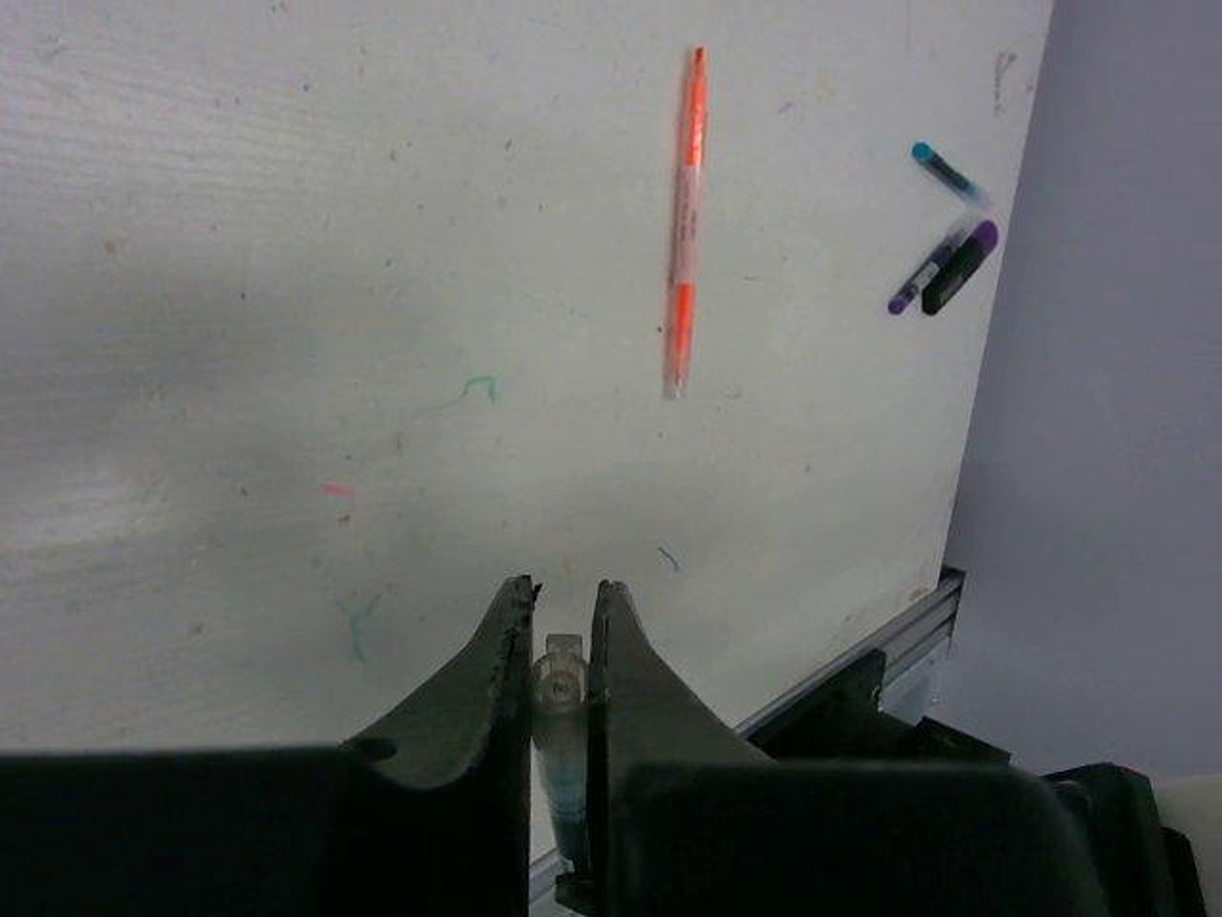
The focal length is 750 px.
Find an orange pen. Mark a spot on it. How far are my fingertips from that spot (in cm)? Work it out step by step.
Where the fingertips would meet: pixel (581, 587), depth ≈ 14.8 cm
Orange pen: pixel (694, 106), depth ≈ 30.7 cm
Ahead = object depth − fingertip depth = 30.7 − 14.8 = 15.9 cm
Right of the fingertips ≈ 3.8 cm
Down from the fingertips ≈ -17.3 cm
Distance = √(ahead² + right² + down²) = √(15.9² + 3.8² + (-17.3)²) = 23.8 cm
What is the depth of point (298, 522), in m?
0.22
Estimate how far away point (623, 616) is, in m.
0.12
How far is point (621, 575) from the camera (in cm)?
34.9
